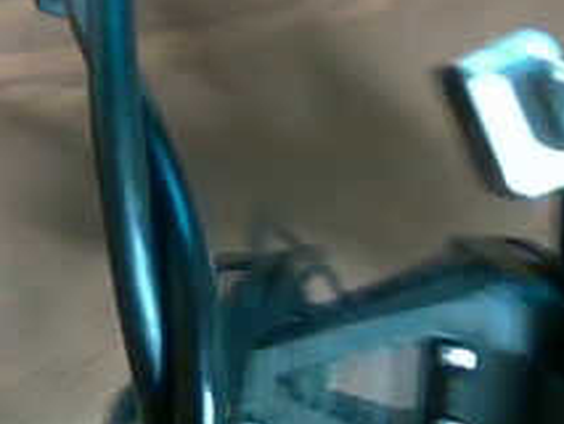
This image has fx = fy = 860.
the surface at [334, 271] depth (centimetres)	44.1
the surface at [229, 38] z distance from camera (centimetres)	43.8
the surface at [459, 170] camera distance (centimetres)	52.2
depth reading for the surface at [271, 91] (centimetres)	44.6
